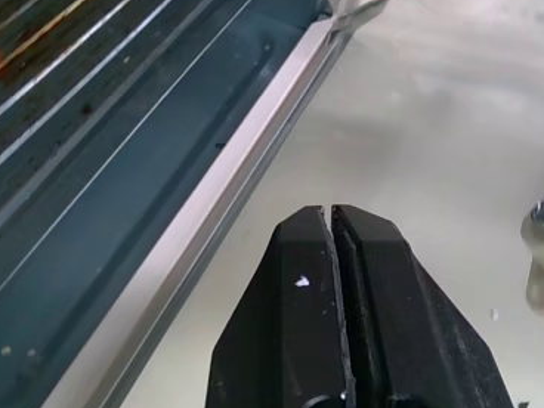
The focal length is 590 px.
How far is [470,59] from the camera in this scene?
0.33 metres

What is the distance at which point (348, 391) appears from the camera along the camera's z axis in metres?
0.06

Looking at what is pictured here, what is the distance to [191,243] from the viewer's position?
20.0cm

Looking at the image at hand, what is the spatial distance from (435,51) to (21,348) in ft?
0.87

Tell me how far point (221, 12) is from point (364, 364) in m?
0.20

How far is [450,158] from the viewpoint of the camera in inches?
11.35

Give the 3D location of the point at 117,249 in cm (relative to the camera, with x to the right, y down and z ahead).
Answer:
(-5.4, 1.6, 20.4)

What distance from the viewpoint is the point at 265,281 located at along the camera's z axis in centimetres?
7.7

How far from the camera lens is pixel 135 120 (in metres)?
0.22

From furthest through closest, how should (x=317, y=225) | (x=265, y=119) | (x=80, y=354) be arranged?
(x=265, y=119), (x=80, y=354), (x=317, y=225)

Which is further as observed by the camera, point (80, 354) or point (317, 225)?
point (80, 354)

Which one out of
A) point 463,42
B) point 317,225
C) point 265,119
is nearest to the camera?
point 317,225

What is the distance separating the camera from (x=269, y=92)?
10.06 inches

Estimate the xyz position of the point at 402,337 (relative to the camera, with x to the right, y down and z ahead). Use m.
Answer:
(0.015, 0.015, 0.066)

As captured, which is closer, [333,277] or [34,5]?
[333,277]

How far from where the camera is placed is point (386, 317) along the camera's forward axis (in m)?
0.07

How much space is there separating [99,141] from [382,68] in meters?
0.17

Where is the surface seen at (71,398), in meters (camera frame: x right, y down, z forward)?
(-0.057, 0.055, 0.169)

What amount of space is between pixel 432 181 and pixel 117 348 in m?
0.17

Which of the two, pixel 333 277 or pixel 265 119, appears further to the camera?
pixel 265 119

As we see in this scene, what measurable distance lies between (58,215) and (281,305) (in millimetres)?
142

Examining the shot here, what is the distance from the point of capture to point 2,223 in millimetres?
178
